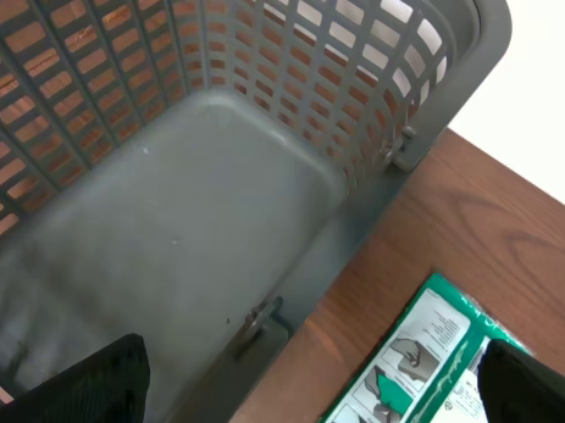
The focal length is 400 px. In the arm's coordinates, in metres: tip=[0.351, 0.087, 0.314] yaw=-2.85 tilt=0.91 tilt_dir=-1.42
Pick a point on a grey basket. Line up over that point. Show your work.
Grey basket: at (295, 96)
Spot straight below the gripper: (253, 395)
Offset right in the picture: about 0.020 m
Offset up in the picture: about 0.299 m
Picture right, in the arm's axes = (cos(yaw), sin(yaw)) = (cos(-2.85), sin(-2.85)) = (-0.958, -0.287)
Picture up, in the arm's axes = (-sin(yaw), cos(yaw)) = (0.287, -0.958)
Move = offset right * picture right + offset up * picture up = 0.020 * (-0.958, -0.287) + 0.299 * (0.287, -0.958) = (0.067, -0.292) m
New position = tip + move = (0.351, 0.087) + (0.067, -0.292) = (0.418, -0.205) m
Distance to move = sqrt(0.067^2 + (-0.292)^2) = 0.300 m
Lined up before moving (within 0.02 m)? 0.300 >= 0.02, so no
